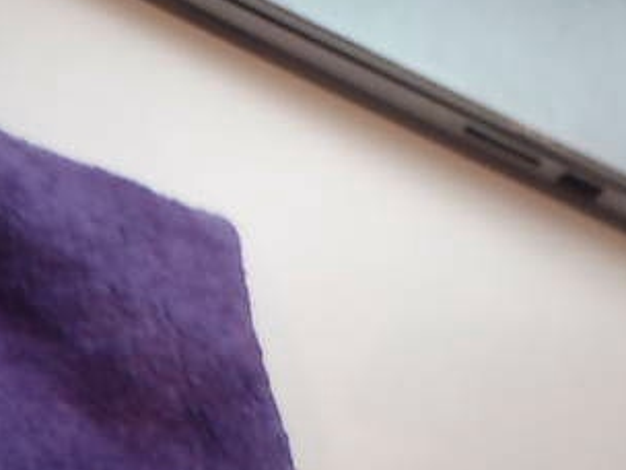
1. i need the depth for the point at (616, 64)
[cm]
30.3 centimetres
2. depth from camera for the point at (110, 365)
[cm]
17.7 centimetres
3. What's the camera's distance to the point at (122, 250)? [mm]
185 millimetres
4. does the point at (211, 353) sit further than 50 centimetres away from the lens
no
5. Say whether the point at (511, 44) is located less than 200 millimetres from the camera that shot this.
no
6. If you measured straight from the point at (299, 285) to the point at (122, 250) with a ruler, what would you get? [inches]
2.5 inches
